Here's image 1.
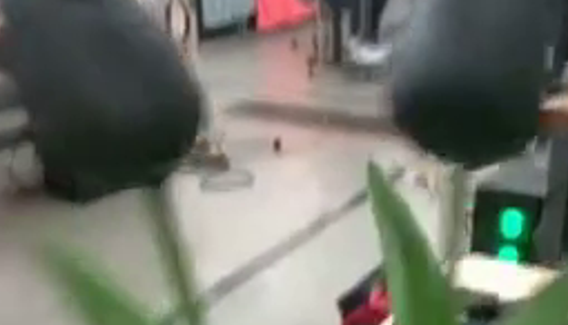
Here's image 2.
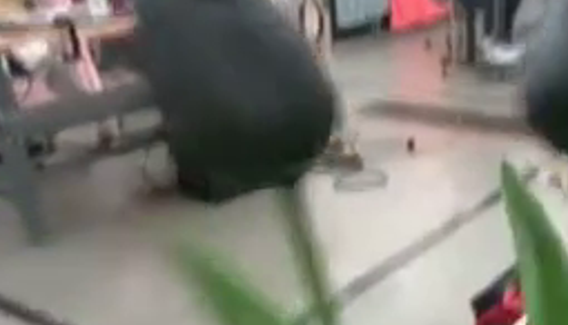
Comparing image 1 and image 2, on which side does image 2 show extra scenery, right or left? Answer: left
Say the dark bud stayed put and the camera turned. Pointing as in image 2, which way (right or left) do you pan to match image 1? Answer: right
